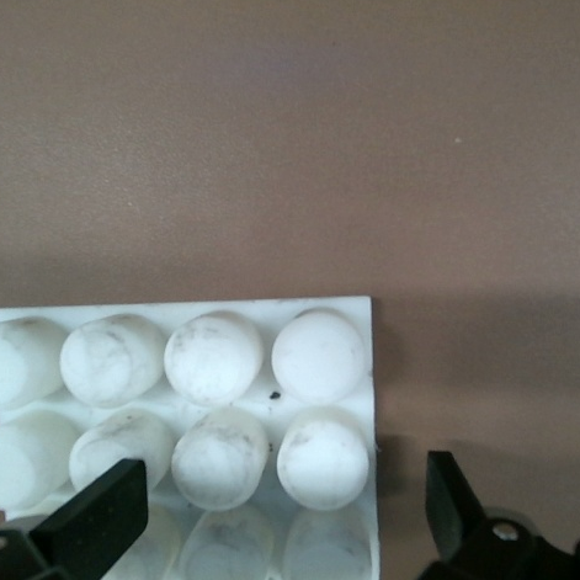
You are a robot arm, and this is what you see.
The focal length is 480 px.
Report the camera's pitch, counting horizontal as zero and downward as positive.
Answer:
82°.
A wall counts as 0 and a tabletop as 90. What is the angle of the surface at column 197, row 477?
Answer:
87°.
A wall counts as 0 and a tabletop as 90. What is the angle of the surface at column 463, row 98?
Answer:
90°.
